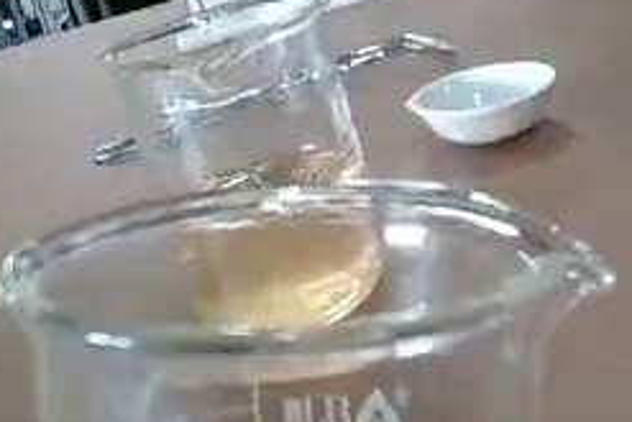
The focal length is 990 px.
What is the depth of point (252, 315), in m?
0.139
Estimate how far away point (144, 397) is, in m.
0.097
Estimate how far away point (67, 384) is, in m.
0.101
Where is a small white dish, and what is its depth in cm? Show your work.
Pixel: (479, 106)
Endpoints: (424, 120), (551, 89)
Span in pixels = sqrt((551 - 424)^2 + (120 - 89)^2) = 131 px
Physical span ≈ 5.7 cm
Depth = focal length * physical span / span in pixels = 990 * 5.7 / 131 = 43.1 cm
